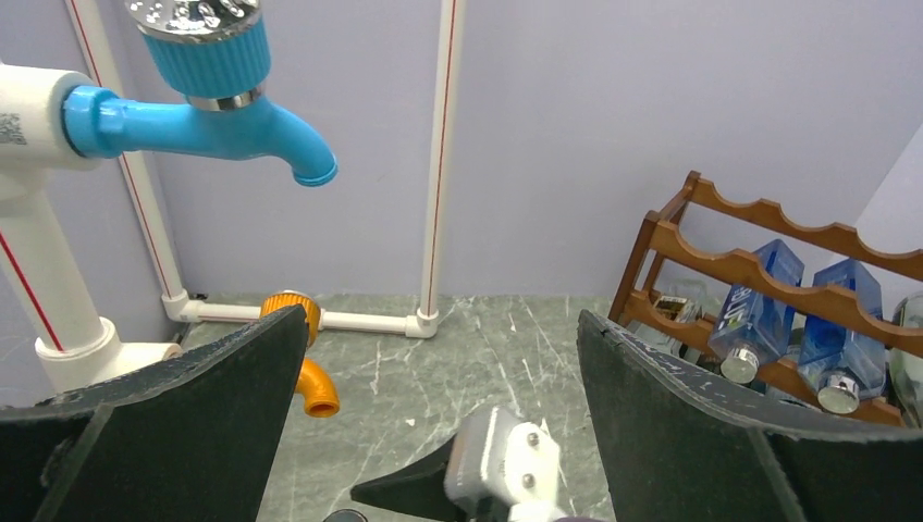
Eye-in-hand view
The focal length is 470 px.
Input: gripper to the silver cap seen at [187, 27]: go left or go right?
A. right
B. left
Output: B
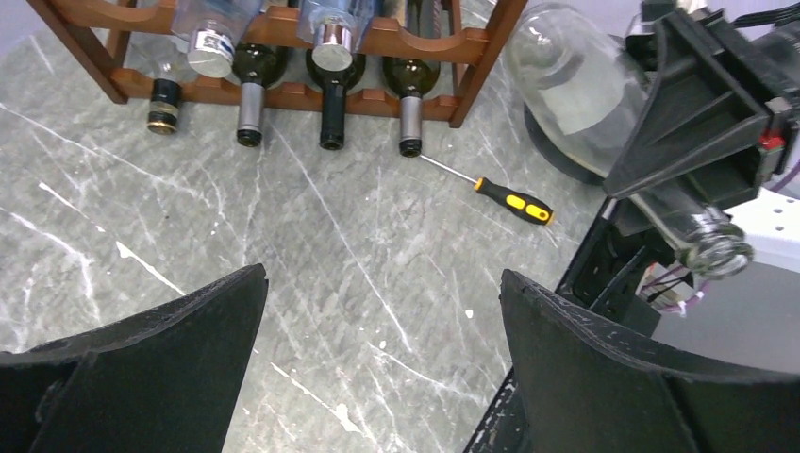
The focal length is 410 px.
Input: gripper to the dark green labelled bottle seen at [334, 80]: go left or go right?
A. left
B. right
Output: A
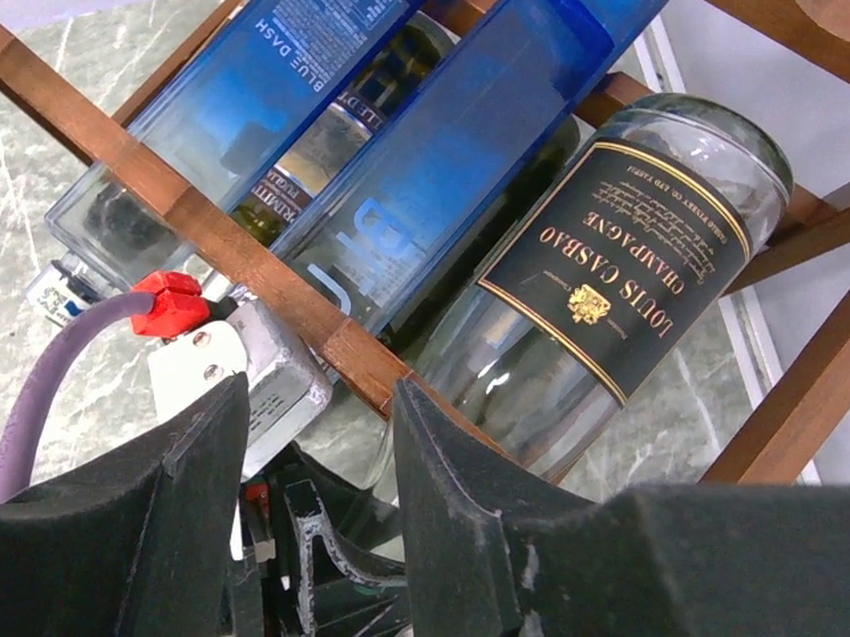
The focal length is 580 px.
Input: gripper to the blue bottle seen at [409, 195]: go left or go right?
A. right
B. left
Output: A
